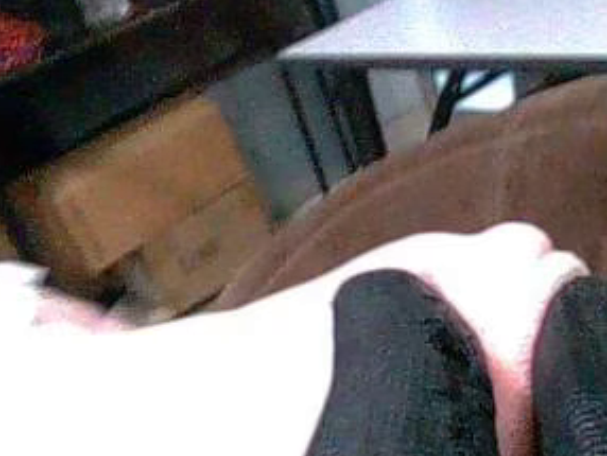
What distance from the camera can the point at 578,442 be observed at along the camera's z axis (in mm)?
66

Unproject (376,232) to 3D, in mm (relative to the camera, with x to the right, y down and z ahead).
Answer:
(60, 4, 696)

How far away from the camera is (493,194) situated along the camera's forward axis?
2.137ft

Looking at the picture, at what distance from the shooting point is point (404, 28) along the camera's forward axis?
0.980 m

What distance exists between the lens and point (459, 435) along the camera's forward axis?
0.064 meters

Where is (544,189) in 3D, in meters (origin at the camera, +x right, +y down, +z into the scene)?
(0.177, -0.028, 0.621)

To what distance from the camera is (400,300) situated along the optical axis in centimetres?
8.1

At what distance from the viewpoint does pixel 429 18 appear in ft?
3.242

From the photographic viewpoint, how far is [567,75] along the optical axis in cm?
79.2

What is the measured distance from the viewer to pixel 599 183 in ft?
1.911

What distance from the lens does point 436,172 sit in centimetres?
68.8

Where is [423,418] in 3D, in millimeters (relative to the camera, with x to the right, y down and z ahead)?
(9, 15, 65)
